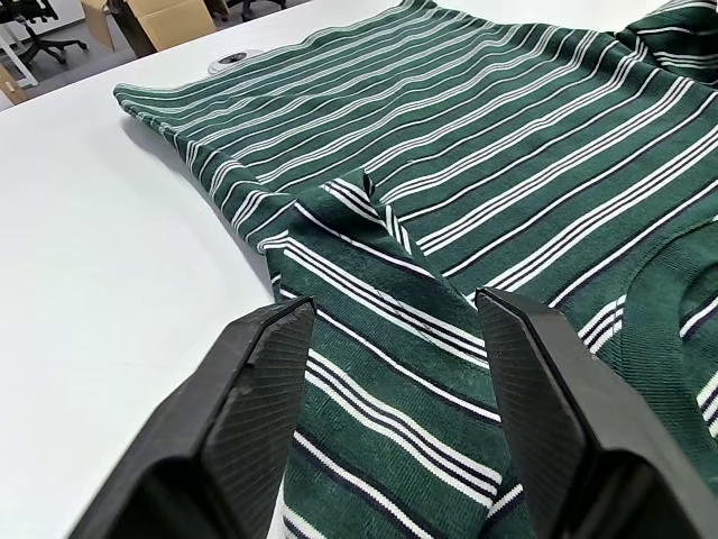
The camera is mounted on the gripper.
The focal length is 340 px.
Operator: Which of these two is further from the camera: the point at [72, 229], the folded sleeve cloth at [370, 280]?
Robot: the point at [72, 229]
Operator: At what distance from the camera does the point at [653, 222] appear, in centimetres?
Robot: approximately 18.5 cm
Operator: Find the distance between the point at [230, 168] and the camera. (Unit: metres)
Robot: approximately 0.249 m
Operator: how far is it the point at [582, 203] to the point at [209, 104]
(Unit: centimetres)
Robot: approximately 35.1 cm
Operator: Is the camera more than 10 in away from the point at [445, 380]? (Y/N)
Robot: N
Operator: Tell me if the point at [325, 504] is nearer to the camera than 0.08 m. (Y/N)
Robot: N
